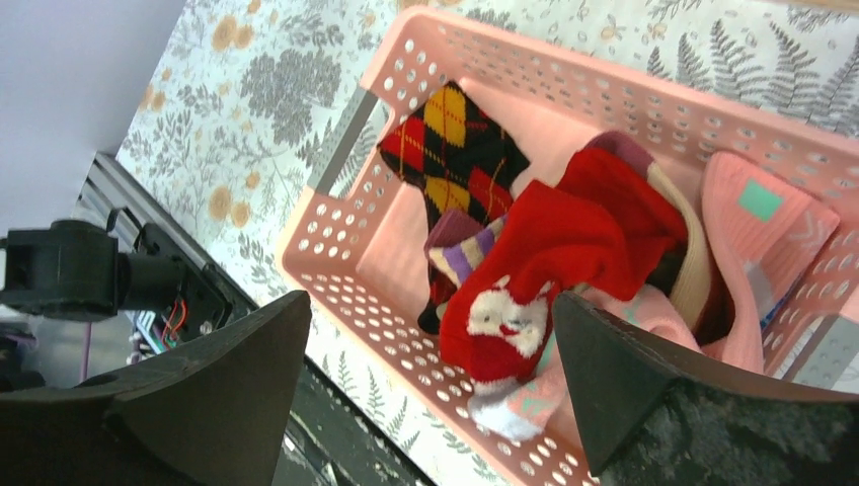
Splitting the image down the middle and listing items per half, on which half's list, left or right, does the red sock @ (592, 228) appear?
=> right
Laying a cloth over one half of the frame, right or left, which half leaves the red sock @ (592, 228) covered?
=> right
